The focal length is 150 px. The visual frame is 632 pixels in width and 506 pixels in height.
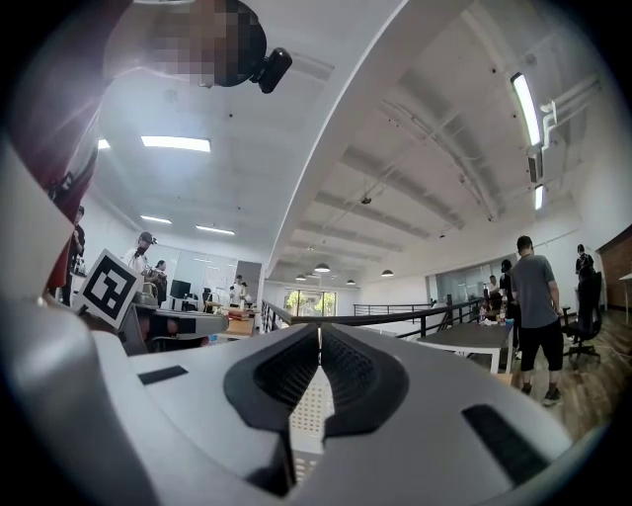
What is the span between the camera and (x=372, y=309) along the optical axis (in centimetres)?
662.6

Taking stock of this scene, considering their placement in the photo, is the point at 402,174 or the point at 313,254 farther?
the point at 313,254

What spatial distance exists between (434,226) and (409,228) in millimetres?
967

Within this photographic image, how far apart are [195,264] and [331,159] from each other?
5765 mm

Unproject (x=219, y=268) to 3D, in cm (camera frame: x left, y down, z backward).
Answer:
(362.9, 58.7, -474.4)

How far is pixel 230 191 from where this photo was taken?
3502mm

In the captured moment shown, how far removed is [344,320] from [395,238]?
17.909 ft

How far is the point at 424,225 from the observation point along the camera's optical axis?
15.022 feet

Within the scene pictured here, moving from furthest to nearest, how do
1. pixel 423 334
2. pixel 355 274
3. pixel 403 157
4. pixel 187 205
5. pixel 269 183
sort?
pixel 355 274 → pixel 187 205 → pixel 269 183 → pixel 403 157 → pixel 423 334

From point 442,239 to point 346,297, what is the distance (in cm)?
518.8

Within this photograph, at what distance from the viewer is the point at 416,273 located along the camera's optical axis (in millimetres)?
5486

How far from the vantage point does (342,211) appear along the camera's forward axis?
4.252 metres

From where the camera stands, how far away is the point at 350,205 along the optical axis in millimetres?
3932

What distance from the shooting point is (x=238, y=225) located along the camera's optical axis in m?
5.239

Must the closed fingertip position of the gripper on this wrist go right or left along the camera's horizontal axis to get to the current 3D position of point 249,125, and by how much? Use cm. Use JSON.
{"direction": "left", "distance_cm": 118.2}

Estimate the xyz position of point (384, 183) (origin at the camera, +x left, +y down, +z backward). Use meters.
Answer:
(-1.306, -1.420, -2.824)

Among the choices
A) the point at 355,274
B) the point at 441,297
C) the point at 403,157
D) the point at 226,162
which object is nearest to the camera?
the point at 403,157

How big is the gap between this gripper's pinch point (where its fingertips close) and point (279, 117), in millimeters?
2806

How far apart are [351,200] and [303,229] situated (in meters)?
1.954

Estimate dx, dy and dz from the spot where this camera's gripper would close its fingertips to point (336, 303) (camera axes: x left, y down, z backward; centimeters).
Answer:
(-78.3, 269.6, -756.4)

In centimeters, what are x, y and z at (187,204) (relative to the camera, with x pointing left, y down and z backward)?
(443.1, -157.7, -385.2)

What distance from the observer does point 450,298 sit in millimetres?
4164

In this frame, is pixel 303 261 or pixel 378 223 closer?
pixel 378 223

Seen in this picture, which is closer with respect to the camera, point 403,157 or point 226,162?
point 403,157

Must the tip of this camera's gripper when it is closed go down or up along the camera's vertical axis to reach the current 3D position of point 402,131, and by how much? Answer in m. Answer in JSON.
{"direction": "up", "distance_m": 1.939}

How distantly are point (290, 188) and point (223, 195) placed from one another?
2017mm

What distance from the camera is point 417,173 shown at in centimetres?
258.9
